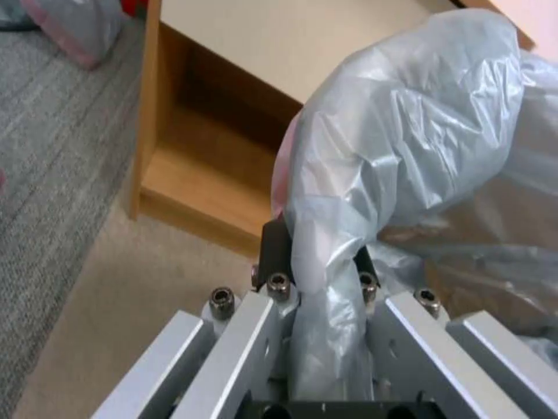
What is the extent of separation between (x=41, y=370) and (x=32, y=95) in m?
0.381

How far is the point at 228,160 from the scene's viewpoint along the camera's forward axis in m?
0.562

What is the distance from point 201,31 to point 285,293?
28.9 cm

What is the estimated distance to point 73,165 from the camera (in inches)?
19.06

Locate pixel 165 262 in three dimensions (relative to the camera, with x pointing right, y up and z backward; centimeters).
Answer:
(-19.0, -6.8, -47.2)

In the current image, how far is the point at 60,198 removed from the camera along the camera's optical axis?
1.468ft

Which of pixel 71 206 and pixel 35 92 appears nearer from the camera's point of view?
pixel 71 206

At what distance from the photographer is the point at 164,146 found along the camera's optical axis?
50.2 cm

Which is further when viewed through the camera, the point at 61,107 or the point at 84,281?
the point at 61,107

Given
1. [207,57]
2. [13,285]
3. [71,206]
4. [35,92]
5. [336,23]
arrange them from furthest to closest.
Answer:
[207,57] → [35,92] → [71,206] → [13,285] → [336,23]

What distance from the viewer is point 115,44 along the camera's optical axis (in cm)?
67.9

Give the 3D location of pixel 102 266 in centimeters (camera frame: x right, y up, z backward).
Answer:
(-26.9, -6.6, -42.6)

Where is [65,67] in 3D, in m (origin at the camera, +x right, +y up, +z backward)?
(-0.439, 0.216, -0.576)

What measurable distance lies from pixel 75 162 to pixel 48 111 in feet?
0.330

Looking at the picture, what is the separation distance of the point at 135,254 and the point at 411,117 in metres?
0.454

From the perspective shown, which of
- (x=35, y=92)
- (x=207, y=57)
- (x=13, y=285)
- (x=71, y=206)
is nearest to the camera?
(x=13, y=285)

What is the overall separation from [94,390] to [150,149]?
0.261 metres

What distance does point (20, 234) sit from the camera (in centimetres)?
39.8

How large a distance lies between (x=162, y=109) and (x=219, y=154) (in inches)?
5.10

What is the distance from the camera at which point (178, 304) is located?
449 millimetres

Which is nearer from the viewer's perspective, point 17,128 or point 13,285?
point 13,285

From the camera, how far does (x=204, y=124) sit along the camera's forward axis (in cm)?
58.1

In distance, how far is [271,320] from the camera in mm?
87
